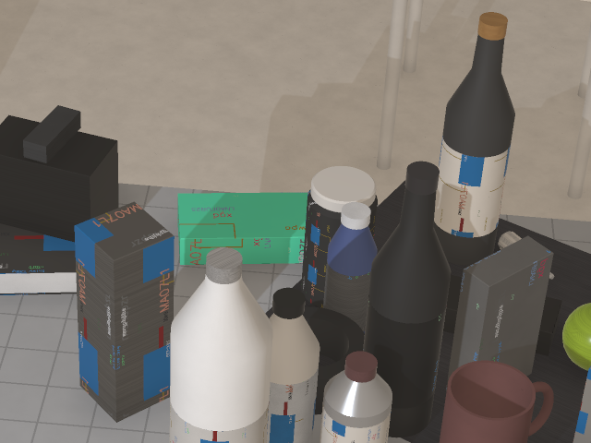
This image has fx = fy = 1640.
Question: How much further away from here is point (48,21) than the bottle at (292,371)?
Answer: Around 213cm deeper.

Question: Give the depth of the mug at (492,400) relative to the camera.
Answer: Around 162cm.

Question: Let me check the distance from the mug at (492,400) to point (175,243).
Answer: Around 45cm, point to point.

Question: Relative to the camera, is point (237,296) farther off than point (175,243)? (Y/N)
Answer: N

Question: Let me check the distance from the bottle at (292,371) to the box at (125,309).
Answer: Straight line: 17cm.

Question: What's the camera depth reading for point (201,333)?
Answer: 137cm or so.

